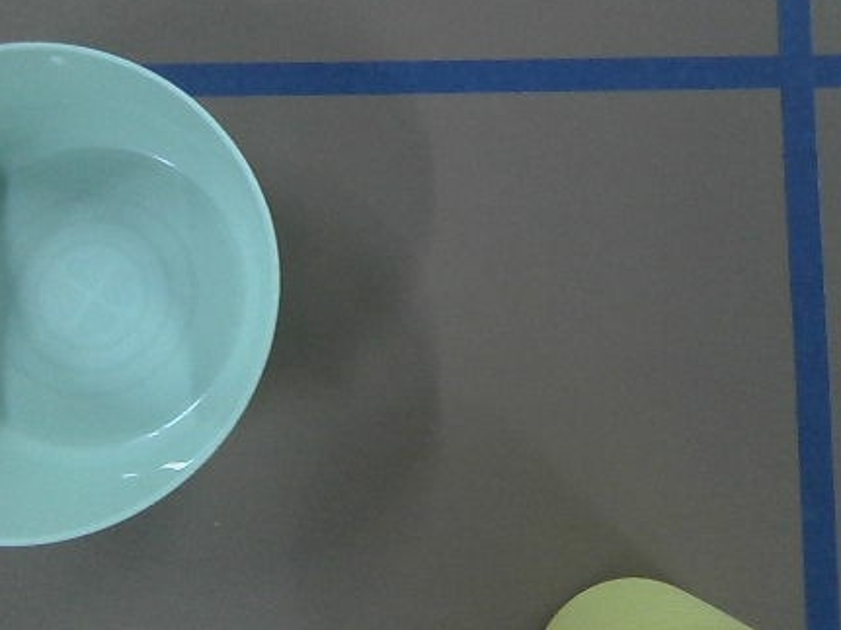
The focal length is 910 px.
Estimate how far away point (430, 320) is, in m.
0.258
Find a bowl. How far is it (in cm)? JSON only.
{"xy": [59, 250], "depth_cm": 25.4}
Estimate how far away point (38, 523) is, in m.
0.214
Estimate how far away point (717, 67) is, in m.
0.267
